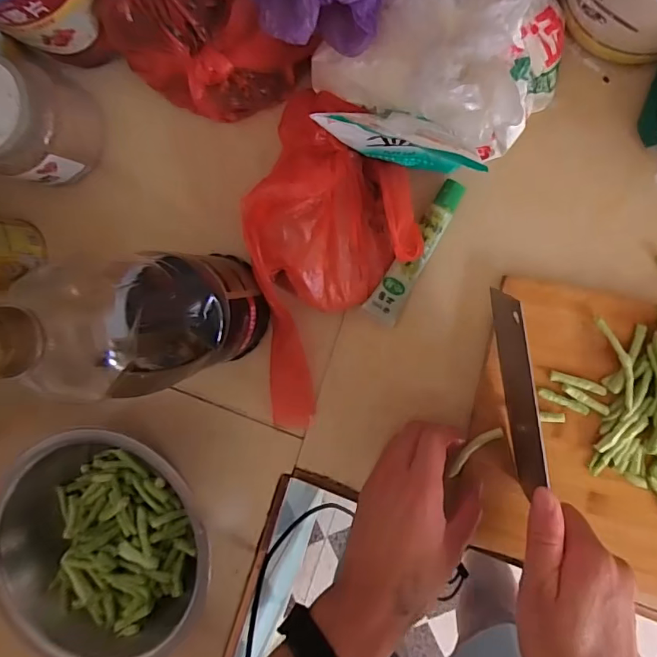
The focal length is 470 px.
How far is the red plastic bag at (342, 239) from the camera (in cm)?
41.1
